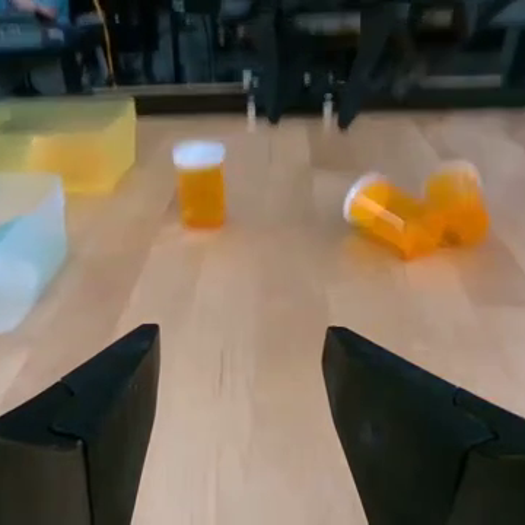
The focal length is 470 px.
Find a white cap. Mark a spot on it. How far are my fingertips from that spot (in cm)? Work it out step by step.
Where the fingertips would meet: pixel (244, 350), depth ~ 11.0 cm
White cap: pixel (199, 153), depth ~ 39.2 cm
Forward = object depth - fingertip depth = 39.2 - 11.0 = 28.2 cm
Right of the fingertips ~ -1.2 cm
Down from the fingertips ~ -11.3 cm
Total distance = sqrt(forward**2 + right**2 + down**2) = sqrt(28.2**2 + (-1.2)**2 + (-11.3)**2) = 30.4 cm
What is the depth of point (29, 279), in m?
0.337
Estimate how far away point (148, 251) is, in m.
0.401
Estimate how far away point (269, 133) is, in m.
0.633
